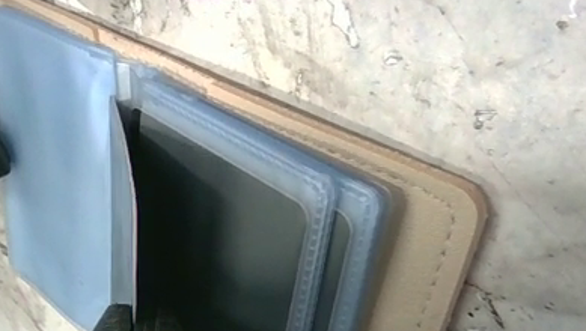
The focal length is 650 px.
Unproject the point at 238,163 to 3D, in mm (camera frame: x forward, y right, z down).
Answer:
(127, -11, 0)

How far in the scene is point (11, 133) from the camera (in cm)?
18.9

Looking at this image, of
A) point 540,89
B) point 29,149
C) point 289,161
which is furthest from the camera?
point 29,149

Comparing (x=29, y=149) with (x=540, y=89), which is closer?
(x=540, y=89)

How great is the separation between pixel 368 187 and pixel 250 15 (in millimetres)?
42

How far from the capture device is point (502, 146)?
0.333 ft

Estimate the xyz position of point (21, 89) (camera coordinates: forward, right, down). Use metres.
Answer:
(0.178, -0.077, -0.022)

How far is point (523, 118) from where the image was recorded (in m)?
0.099

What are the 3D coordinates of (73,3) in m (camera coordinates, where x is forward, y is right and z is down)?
(0.167, -0.057, -0.042)

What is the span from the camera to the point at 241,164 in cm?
12.6

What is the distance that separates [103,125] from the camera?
161mm

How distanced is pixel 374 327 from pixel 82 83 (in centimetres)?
9.4

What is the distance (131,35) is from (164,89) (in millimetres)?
22

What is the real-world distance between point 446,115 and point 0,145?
140mm

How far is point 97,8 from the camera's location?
160mm

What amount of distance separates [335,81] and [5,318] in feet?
0.699

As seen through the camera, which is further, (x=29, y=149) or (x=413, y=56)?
(x=29, y=149)

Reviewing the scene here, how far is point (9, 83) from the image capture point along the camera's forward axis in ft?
0.592

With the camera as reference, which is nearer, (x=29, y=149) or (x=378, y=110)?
(x=378, y=110)

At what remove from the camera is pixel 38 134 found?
0.179m

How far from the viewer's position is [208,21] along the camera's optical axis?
135 millimetres

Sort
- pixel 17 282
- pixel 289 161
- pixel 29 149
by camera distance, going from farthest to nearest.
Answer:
1. pixel 17 282
2. pixel 29 149
3. pixel 289 161

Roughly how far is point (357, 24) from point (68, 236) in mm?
114
